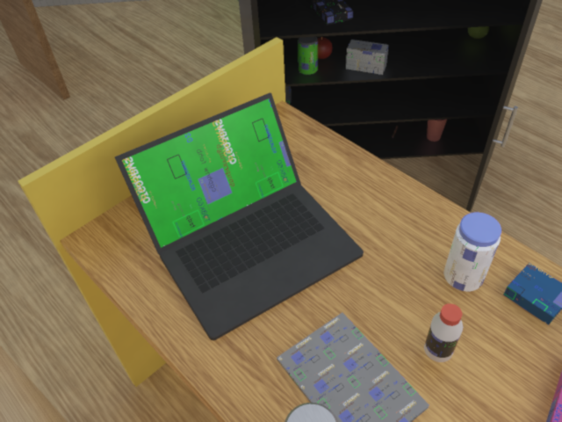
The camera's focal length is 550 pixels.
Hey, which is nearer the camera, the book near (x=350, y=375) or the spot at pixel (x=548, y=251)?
the book near (x=350, y=375)
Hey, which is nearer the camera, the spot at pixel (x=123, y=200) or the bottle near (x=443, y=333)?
the bottle near (x=443, y=333)
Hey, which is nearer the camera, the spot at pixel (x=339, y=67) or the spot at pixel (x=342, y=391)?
the spot at pixel (x=342, y=391)
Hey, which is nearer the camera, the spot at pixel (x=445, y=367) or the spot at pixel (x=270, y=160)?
the spot at pixel (x=445, y=367)
